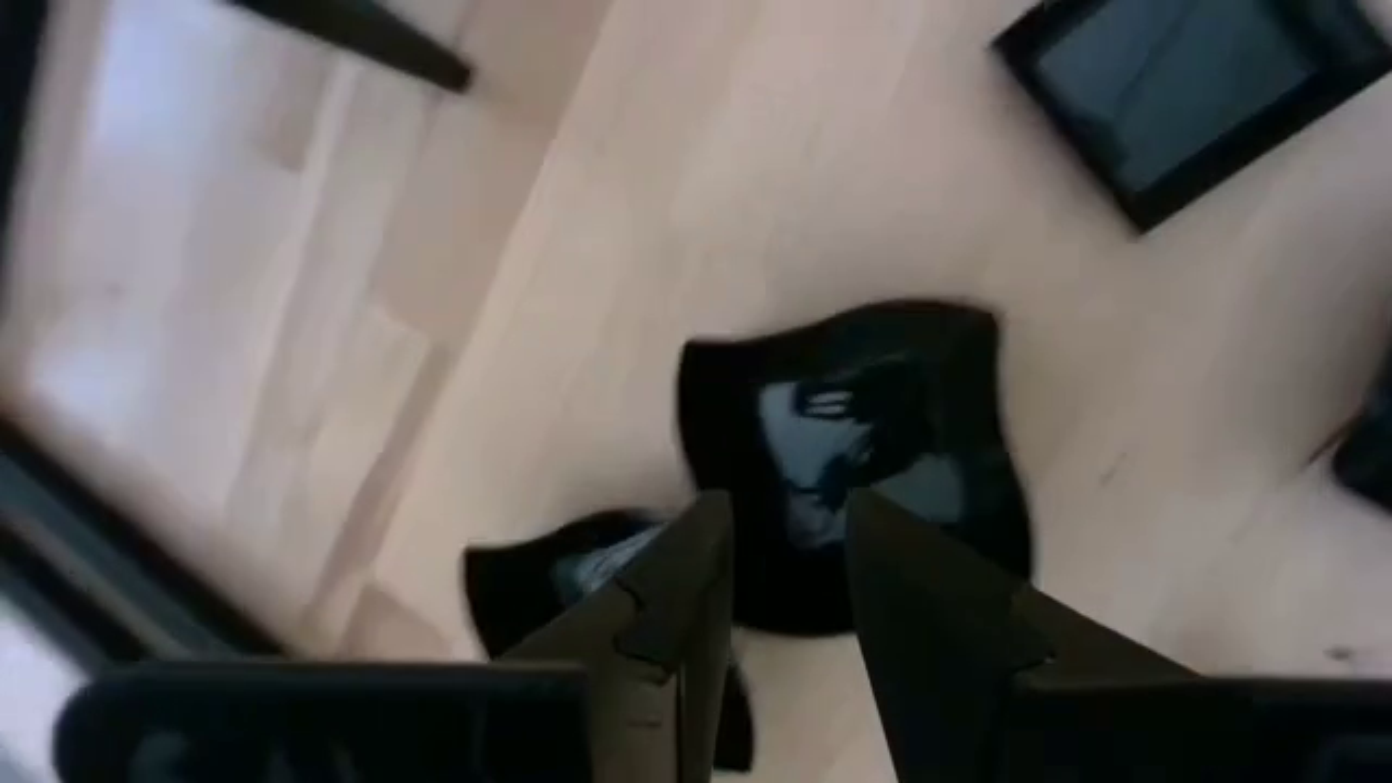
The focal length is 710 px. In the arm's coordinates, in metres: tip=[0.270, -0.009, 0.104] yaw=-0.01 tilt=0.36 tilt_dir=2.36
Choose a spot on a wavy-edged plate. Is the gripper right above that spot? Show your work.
Wavy-edged plate: pixel (881, 425)
Spot straight below the gripper: (827, 434)
Error right in the picture ~ 0.014 m
Error up in the picture ~ 0.003 m
Picture right, in the arm's axes = (cos(yaw), sin(yaw)) = (cos(-0.01), sin(-0.01)) = (1.000, -0.010)
Picture up, in the arm's axes = (-sin(yaw), cos(yaw)) = (0.010, 1.000)
Move = error right * picture right + error up * picture up = 0.014 * (1.000, -0.010) + 0.003 * (0.010, 1.000) = (0.014, 0.003) m
New position = tip + move = (0.270, -0.009) + (0.014, 0.003) = (0.284, -0.006) m
Distance to move = sqrt(0.014**2 + 0.003**2) = 0.014 m
Lined up (within 0.02 m)? 0.014 < 0.02, so yes
